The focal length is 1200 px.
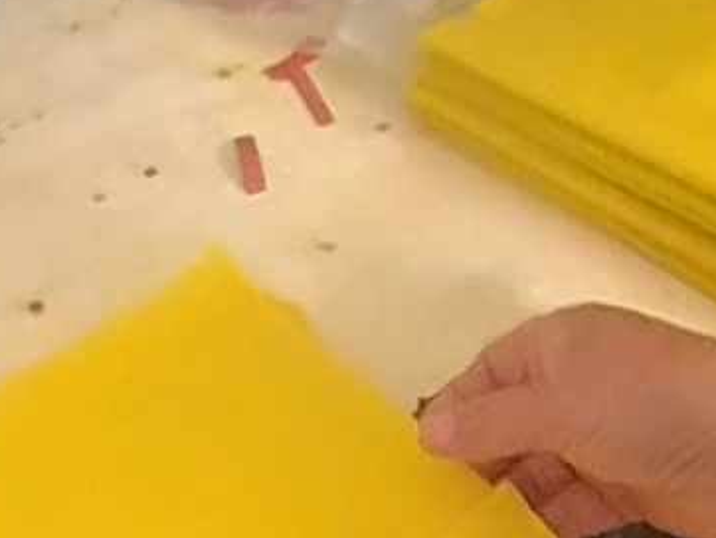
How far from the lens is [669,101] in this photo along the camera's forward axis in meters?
0.59

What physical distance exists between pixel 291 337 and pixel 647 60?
0.26 m

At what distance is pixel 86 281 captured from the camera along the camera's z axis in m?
0.56

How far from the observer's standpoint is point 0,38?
0.71 metres

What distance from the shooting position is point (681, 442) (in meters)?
0.35

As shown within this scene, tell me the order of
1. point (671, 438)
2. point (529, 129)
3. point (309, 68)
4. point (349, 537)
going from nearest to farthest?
point (671, 438), point (349, 537), point (529, 129), point (309, 68)

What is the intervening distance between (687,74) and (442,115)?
0.398ft

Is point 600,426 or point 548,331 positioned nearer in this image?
point 600,426

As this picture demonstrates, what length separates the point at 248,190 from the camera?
0.61 m

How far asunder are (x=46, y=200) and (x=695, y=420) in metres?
0.37

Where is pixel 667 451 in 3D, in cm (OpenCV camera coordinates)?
(9.0, 5.4, 36.0)

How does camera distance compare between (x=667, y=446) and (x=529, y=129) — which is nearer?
(x=667, y=446)

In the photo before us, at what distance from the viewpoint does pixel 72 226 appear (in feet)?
1.93

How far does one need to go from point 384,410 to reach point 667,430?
0.372ft

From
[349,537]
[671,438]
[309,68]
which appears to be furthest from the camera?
[309,68]

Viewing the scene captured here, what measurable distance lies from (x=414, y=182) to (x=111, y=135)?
16.9 cm

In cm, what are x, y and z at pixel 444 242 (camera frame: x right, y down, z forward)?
(4.0, -1.3, 57.4)

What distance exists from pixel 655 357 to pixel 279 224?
0.26 metres

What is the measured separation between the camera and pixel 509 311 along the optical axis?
54.0 cm

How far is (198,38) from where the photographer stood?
2.347 ft

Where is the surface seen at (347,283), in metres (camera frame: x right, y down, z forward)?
(-0.005, 0.007, 0.565)

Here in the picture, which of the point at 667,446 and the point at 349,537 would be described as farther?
the point at 349,537

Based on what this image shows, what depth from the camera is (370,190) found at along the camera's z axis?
23.67 inches
